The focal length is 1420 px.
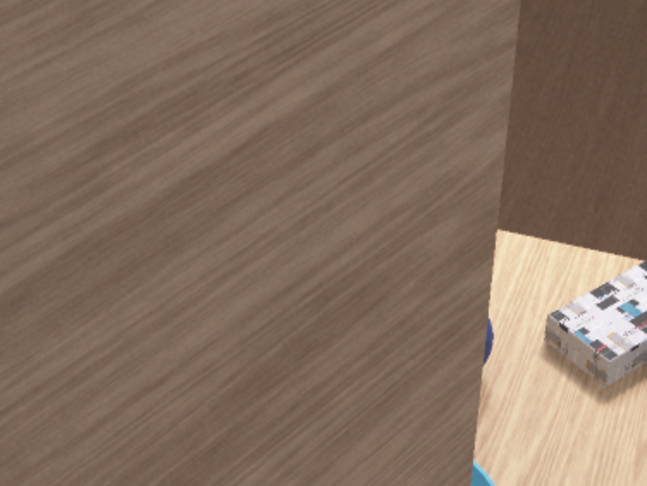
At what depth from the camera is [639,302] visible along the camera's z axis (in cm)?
106.6

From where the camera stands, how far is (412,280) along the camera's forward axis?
0.52m

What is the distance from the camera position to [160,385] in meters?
0.43

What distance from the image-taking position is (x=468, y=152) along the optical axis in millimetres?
510

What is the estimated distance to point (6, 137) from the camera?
1.093 feet
